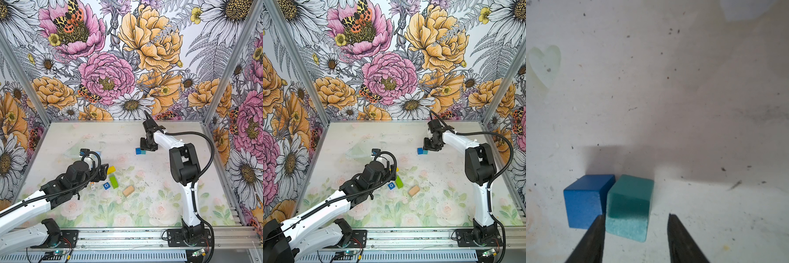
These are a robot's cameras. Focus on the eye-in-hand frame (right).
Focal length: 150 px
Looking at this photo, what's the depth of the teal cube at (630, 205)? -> around 97 mm
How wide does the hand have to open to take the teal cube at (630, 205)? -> around 30 mm
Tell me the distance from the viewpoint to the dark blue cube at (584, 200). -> around 106 mm
